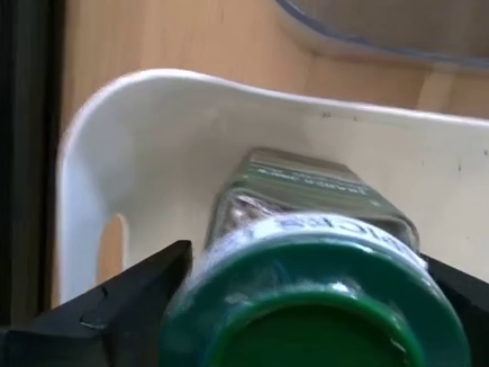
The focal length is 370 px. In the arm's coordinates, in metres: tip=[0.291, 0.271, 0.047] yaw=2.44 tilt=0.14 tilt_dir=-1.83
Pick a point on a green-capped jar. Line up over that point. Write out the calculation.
Green-capped jar: at (315, 315)
Spot straight below the gripper: (285, 257)
Gap right in the picture ≈ 0.004 m
Gap up in the picture ≈ 0.011 m, ignoring height (the point only appears below the landing spot because of the viewpoint)
Picture right, in the arm's axes = (cos(yaw), sin(yaw)) = (cos(2.44), sin(2.44)) = (-0.764, 0.645)
Picture up, in the arm's axes = (-sin(yaw), cos(yaw)) = (-0.645, -0.764)
Move = gap right × picture right + gap up × picture up = 0.004 × (-0.764, 0.645) + 0.011 × (-0.645, -0.764) = (-0.010, -0.006) m
Goal = tip + move = (0.291, 0.271) + (-0.010, -0.006) = (0.281, 0.265) m
Distance to move = √((-0.010)² + (-0.006)²) = 0.012 m
Lined up to begin with (within 0.02 m)? 0.012 < 0.02, so yes
